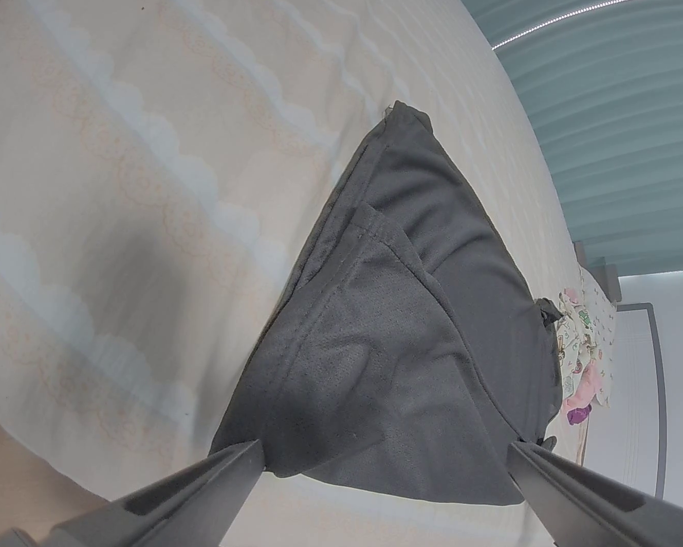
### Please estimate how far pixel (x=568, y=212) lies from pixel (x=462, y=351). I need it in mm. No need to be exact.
1848 mm

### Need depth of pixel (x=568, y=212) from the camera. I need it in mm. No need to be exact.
It's roughly 1362 mm from the lens.

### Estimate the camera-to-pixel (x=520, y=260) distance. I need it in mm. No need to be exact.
388 mm, roughly.

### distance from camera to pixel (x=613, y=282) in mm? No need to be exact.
Pixel (x=613, y=282) sits about 1267 mm away.

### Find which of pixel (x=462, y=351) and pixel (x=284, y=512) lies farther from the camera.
Pixel (x=462, y=351), I'd say.

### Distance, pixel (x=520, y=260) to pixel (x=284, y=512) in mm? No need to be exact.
It comes to 460 mm.

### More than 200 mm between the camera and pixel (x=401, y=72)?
yes

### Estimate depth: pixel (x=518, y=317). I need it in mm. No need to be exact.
325 mm, roughly.

